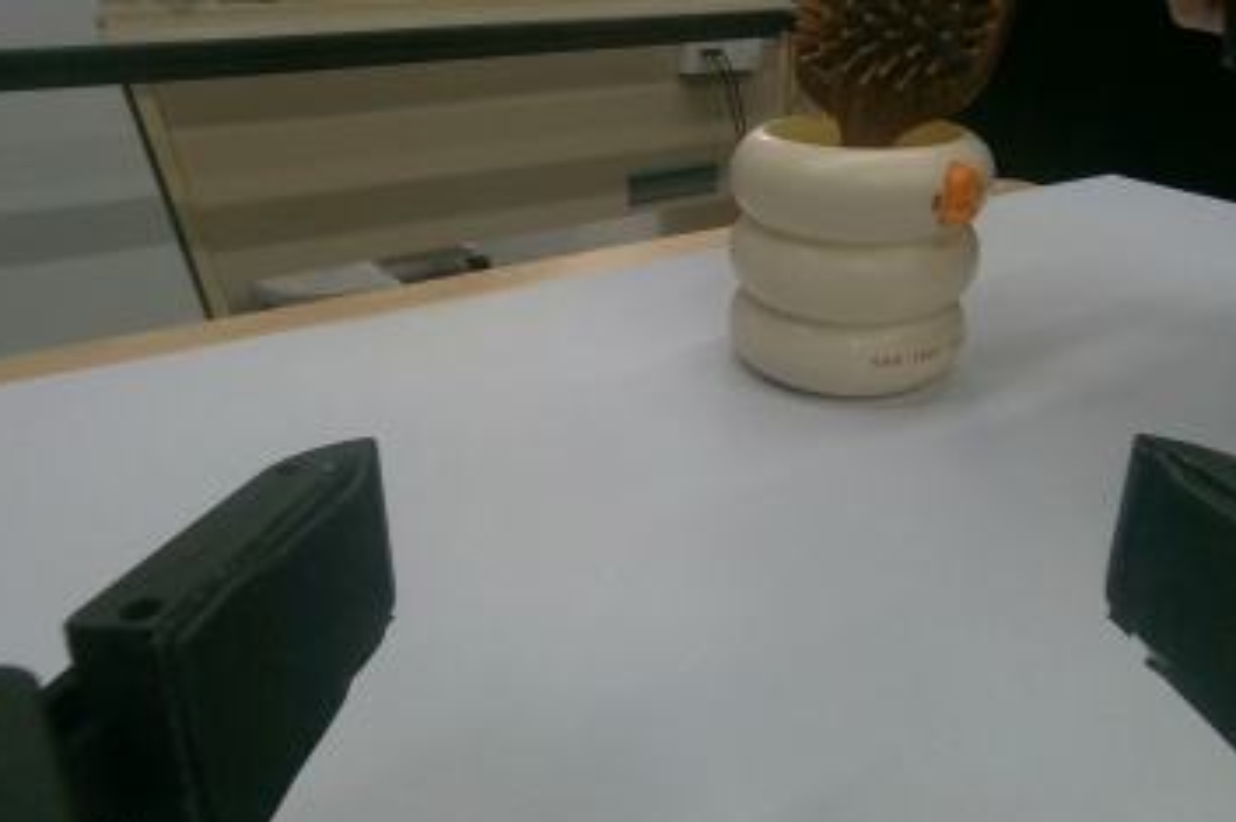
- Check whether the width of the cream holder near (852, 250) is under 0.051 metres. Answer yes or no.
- No.
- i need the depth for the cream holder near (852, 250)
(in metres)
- ~0.279 metres.
